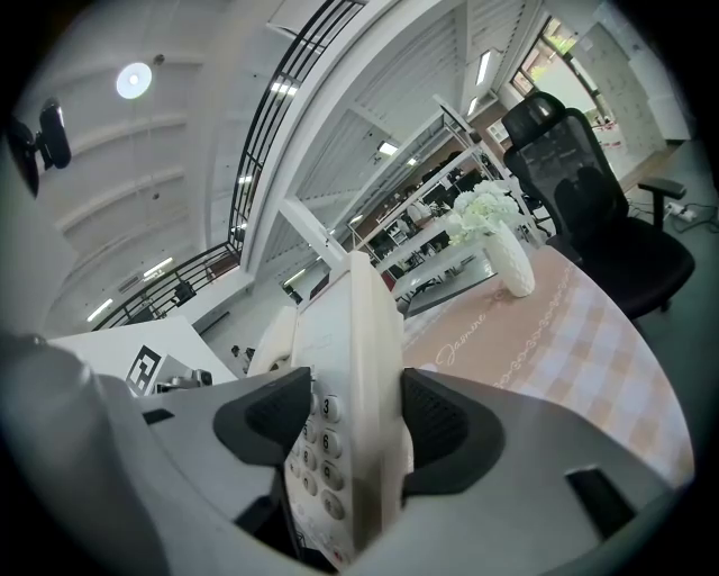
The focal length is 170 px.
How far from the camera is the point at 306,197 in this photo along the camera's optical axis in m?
2.98

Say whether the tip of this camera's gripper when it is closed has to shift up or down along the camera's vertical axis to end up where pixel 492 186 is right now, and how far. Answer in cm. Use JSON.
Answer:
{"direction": "up", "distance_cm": 23.6}

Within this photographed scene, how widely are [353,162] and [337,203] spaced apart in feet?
3.65

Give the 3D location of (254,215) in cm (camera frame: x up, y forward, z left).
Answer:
(111.3, 236.2, 165.2)

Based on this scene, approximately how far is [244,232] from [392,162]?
350.9 centimetres

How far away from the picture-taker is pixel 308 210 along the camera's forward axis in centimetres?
223.0

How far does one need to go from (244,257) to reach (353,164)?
116.57 inches

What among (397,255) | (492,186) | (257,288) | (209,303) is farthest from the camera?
(257,288)

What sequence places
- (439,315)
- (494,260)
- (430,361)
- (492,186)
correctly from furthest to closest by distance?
(439,315)
(430,361)
(494,260)
(492,186)

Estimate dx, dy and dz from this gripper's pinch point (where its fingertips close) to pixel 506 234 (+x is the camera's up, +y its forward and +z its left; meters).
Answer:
(0.151, 0.155, -0.296)

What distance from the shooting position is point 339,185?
3472mm

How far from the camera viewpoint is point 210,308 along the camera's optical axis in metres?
2.85

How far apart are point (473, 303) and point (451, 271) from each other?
8.053 feet

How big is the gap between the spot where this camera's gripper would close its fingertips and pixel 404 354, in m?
0.44

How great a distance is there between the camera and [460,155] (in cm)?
109.3

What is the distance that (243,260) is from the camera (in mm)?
3264

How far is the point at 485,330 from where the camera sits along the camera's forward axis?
327 millimetres

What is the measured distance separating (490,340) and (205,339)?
5028 millimetres

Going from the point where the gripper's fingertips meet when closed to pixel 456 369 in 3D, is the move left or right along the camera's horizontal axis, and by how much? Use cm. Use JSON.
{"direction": "right", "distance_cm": 21.8}

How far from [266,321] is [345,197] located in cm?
385.0

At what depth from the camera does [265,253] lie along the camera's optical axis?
3143mm

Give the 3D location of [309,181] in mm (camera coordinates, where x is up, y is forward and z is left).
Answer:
(1770, 2591, 827)

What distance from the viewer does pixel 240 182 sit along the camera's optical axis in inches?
101.85

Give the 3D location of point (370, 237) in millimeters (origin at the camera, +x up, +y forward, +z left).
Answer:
(538, 1895, -141)

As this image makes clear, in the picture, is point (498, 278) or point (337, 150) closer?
point (498, 278)

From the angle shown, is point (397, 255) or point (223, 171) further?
point (223, 171)
